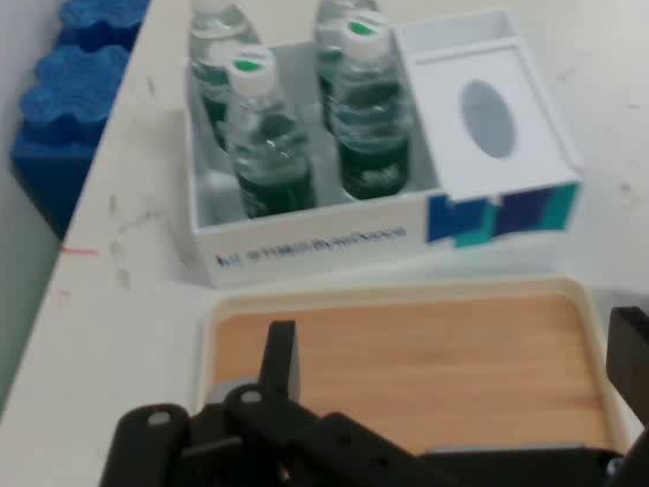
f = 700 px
- Distance of the surface at <105, 49> from the lens? Give it in cm. Digits only.
= 82.7
- Distance of the surface at <66, 253> from the lens? Give it in cm. Digits only.
= 61.9
- Distance of the surface at <402, 50> from the lens? Give it in cm. Digits only.
= 61.3
